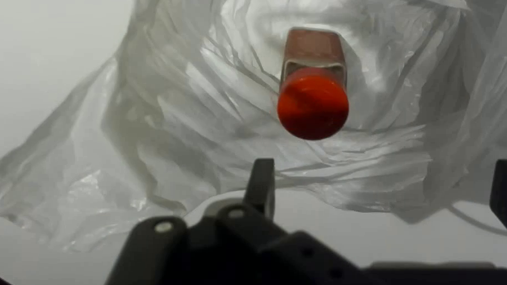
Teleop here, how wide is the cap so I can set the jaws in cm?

4.2 centimetres.

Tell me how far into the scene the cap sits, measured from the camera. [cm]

24.1 centimetres.

